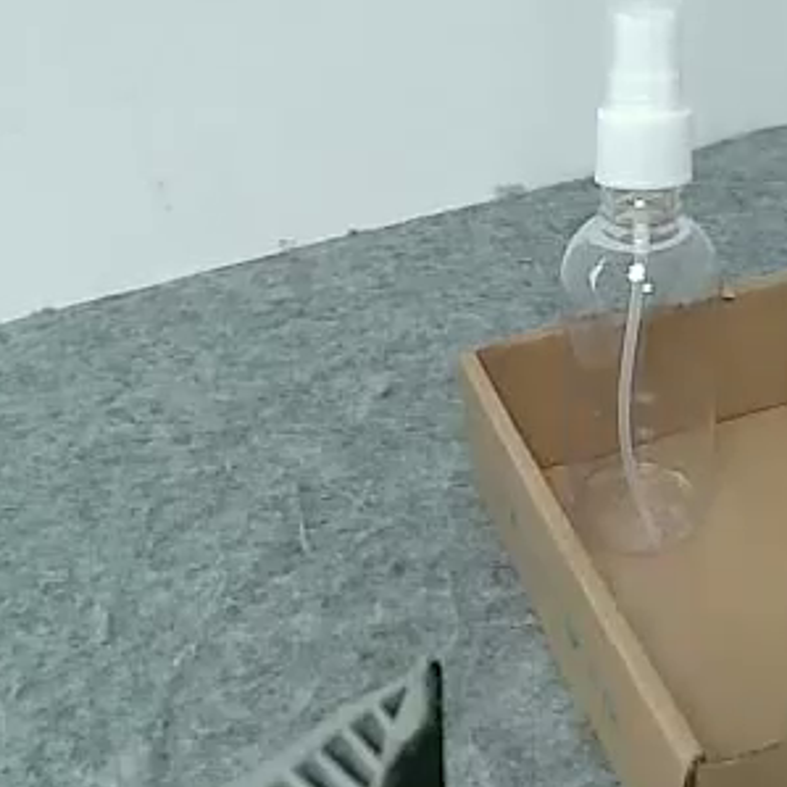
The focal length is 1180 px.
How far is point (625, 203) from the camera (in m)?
0.284
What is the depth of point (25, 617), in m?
0.322
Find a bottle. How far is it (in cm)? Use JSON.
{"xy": [640, 288], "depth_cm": 29.9}
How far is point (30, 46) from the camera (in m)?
0.412
